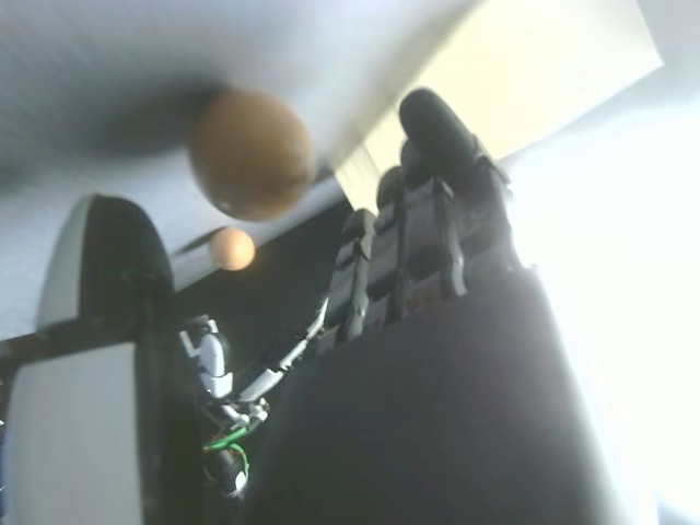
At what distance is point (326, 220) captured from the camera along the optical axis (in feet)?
3.117

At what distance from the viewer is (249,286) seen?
94.3cm
